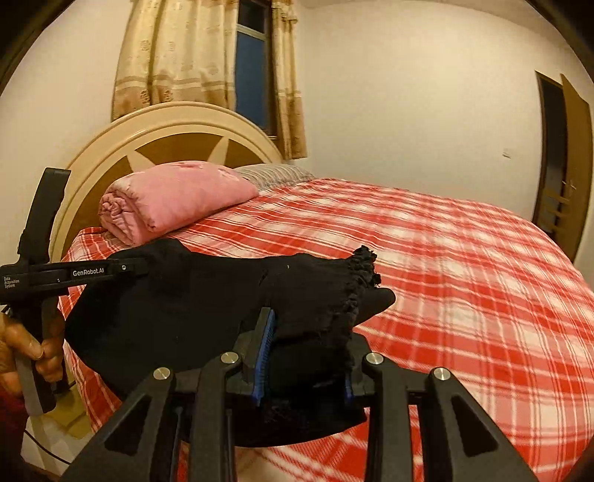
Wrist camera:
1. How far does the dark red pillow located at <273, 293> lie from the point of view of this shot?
no dark red pillow in this image
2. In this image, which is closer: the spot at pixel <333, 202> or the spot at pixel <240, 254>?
the spot at pixel <240, 254>
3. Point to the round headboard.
<175, 134>
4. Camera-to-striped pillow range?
about 120.4 cm
